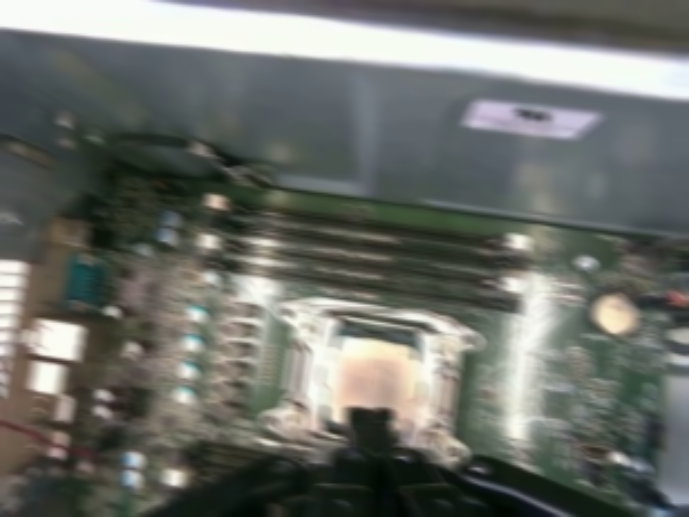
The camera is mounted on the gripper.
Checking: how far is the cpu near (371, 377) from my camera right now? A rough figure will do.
8 in.

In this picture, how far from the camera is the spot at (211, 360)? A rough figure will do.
9 in.

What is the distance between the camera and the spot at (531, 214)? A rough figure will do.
8 in.

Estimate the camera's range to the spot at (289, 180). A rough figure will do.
9 in.

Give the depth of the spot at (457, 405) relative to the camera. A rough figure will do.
8 in.

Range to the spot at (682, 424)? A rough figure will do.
9 in.

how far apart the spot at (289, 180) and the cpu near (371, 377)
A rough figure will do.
4 in.

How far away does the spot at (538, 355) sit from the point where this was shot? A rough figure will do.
8 in.

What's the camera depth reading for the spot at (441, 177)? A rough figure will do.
7 in.

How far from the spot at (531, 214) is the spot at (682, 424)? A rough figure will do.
5 in.

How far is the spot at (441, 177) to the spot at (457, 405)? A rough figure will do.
5 in.

